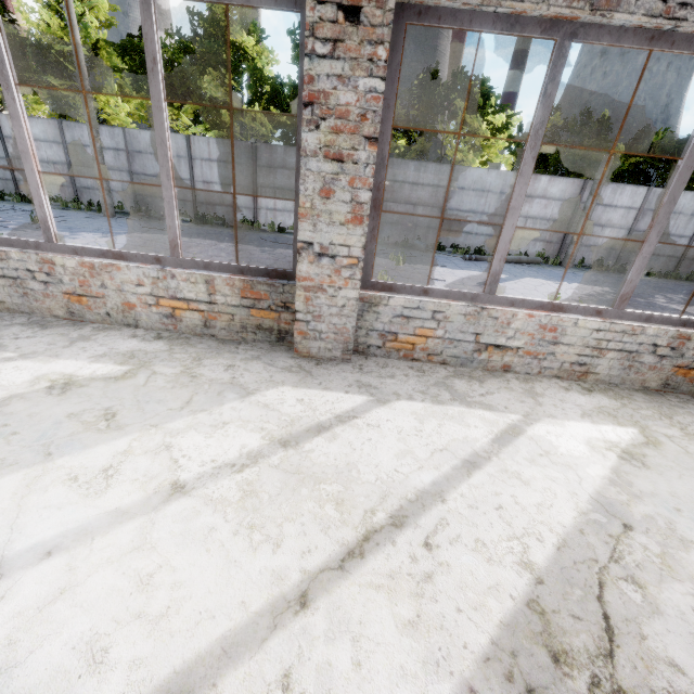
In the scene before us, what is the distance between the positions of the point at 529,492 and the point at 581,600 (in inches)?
25.4

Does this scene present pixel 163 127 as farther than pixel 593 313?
No

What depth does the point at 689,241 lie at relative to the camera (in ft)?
54.1

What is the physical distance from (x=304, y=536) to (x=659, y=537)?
211cm

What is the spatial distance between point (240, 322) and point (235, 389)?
3.17 feet

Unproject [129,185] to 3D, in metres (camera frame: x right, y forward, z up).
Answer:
(-10.68, 17.05, 7.91)

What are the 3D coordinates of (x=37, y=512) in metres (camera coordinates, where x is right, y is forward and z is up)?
(-1.62, 1.82, -0.87)

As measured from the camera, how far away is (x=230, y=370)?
10.6 ft

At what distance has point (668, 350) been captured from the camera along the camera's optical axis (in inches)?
138

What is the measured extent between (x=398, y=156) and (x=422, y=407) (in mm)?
22069

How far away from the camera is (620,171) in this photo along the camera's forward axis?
1856 centimetres

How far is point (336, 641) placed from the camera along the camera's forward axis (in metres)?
1.45

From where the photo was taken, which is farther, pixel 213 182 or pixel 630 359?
pixel 213 182

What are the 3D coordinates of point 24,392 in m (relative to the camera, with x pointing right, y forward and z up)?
(-2.47, 2.66, -0.34)

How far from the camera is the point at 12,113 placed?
3051mm

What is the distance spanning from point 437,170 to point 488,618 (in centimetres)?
1739

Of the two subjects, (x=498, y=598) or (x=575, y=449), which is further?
(x=575, y=449)

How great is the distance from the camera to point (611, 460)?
8.68 ft

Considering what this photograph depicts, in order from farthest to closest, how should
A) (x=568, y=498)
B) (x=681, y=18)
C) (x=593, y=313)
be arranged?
(x=593, y=313), (x=681, y=18), (x=568, y=498)

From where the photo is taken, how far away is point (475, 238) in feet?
56.0

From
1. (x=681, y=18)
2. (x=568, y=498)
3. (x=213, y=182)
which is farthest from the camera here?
(x=213, y=182)

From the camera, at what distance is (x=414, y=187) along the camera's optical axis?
1622 centimetres

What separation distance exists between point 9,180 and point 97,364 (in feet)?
72.4
